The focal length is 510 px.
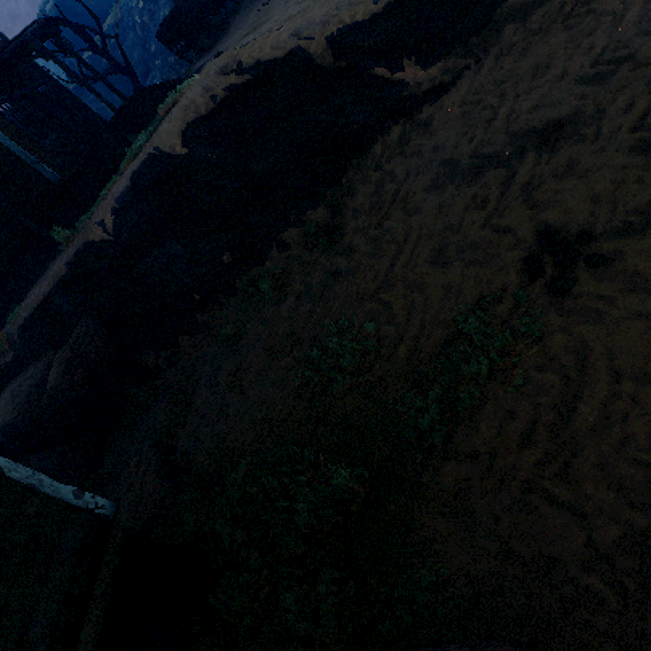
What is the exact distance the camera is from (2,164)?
14.6 m

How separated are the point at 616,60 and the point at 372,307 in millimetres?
3267

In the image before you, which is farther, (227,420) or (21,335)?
(21,335)

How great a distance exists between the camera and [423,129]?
24.5 feet

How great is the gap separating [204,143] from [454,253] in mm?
5986

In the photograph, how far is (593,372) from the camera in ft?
10.5

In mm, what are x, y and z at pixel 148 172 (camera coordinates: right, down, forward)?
(-3242, -2742, 10130)

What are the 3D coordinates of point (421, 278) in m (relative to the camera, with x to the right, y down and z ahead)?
(1.00, -0.45, 5.34)

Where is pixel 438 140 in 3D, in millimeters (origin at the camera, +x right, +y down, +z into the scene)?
(1480, -2336, 6968)

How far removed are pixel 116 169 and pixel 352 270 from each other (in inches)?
513

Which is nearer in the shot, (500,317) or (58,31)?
(500,317)

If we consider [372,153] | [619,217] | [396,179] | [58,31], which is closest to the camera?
[619,217]

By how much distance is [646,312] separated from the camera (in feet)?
10.5

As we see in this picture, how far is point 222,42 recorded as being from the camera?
17.1m

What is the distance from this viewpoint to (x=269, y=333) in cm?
737

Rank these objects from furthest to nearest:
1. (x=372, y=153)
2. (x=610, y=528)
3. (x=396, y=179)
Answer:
1. (x=372, y=153)
2. (x=396, y=179)
3. (x=610, y=528)

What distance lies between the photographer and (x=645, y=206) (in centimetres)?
373

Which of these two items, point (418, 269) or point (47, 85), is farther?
point (47, 85)

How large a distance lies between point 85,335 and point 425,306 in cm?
760

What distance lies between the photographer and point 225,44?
15.8 m

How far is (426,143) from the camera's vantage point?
7181mm

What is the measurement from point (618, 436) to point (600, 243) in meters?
1.61

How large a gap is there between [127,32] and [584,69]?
3677cm
